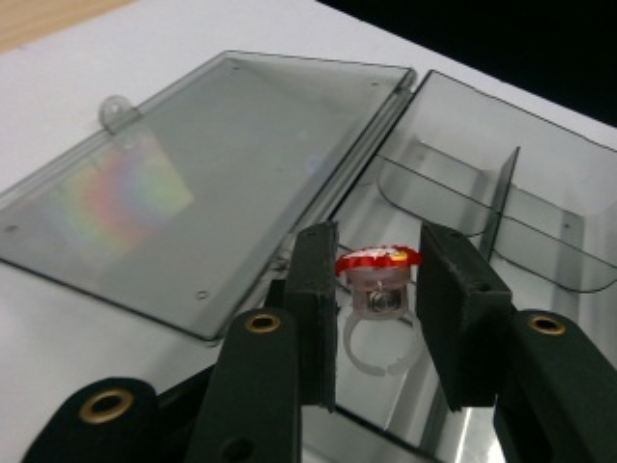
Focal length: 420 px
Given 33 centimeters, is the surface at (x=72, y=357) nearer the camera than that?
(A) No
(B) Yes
(B) Yes
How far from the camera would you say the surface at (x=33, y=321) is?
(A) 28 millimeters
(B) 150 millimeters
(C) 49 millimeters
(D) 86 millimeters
(B) 150 millimeters
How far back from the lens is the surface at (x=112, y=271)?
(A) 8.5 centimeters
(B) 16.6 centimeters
(B) 16.6 centimeters
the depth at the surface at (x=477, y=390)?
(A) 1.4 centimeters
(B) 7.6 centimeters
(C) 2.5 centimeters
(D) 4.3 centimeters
(B) 7.6 centimeters
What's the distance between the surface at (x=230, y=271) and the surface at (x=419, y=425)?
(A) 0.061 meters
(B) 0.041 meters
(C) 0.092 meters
(C) 0.092 meters
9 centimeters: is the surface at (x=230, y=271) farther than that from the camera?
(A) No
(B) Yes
(B) Yes
